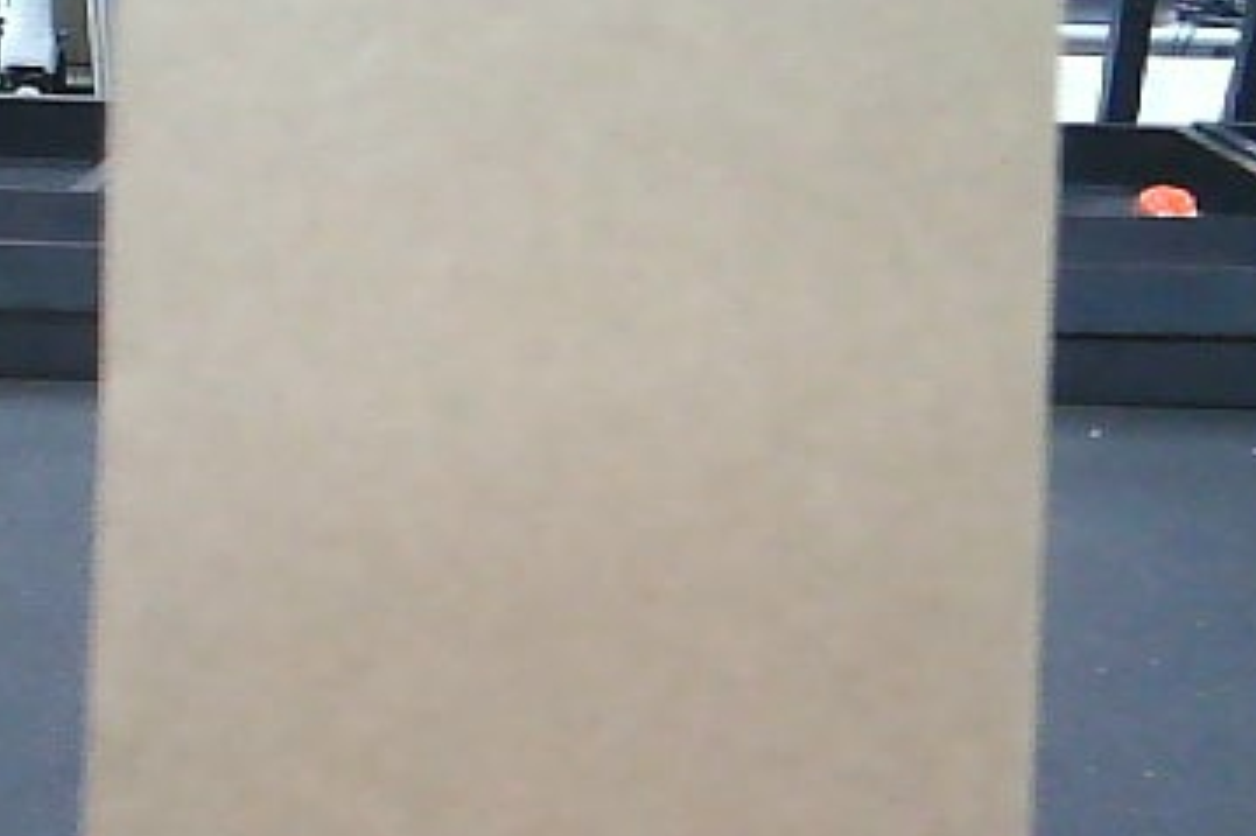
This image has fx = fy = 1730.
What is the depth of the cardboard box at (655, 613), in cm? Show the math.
Physical size ≈ 5.0 cm
Edges: (96, 595), (1041, 627)
Size in the image = √((1041 − 96)² + (627 − 595)²) = 946 px
Distance from the camera = focal length × physical size / size in the image = 1730 × 5.0 / 946 = 9.1 cm
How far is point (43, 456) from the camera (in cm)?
87.9
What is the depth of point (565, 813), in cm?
9.0
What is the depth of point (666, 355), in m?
0.090
